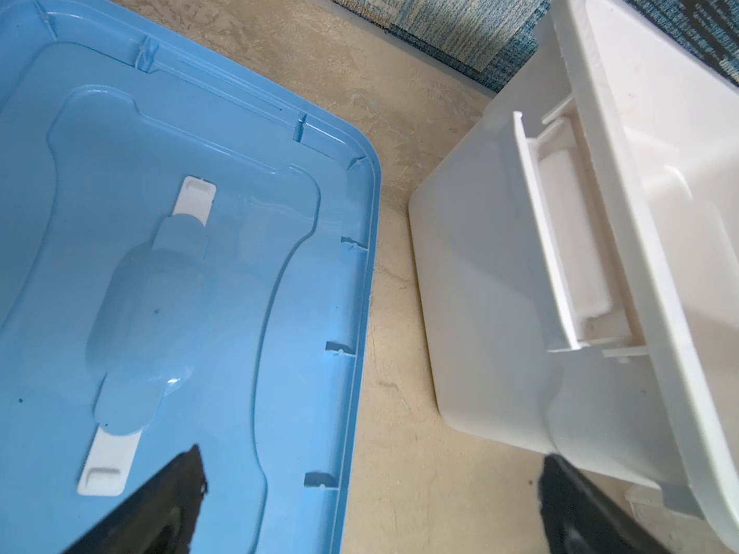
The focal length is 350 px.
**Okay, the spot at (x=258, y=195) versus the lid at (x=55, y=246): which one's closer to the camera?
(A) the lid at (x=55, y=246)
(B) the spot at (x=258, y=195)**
(A)

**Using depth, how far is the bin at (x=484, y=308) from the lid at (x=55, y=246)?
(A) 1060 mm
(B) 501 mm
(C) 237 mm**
(C)

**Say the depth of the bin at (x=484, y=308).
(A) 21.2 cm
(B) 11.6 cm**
(A)

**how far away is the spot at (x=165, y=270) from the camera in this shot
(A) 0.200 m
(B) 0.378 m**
(A)

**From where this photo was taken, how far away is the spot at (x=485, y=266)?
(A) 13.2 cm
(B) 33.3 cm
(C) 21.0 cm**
(C)

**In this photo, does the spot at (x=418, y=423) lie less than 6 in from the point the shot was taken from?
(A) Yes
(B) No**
(B)

